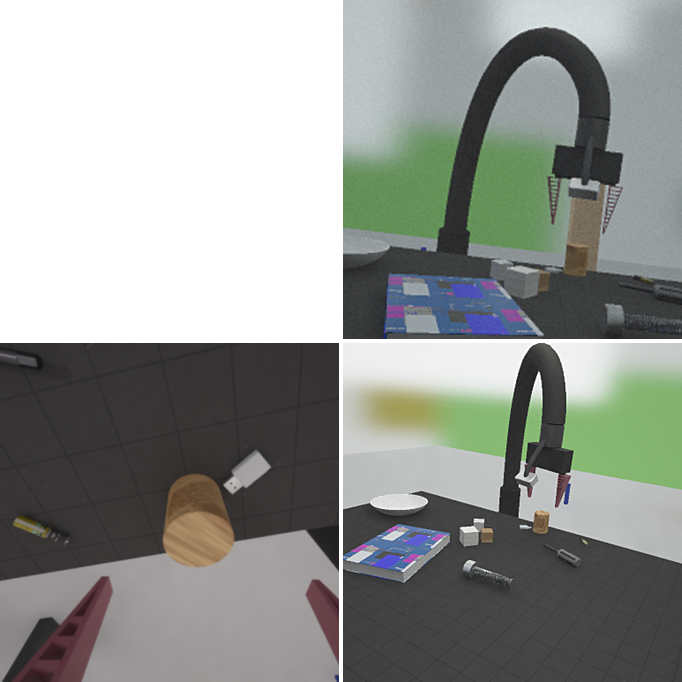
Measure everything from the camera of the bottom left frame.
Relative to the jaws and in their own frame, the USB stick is 34 mm right, 29 mm up and 86 mm forward.
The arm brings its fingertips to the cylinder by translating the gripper 6 mm left, 17 mm up and 33 mm forward.
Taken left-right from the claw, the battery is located 146 mm left.
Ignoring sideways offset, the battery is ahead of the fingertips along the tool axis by 79 mm.
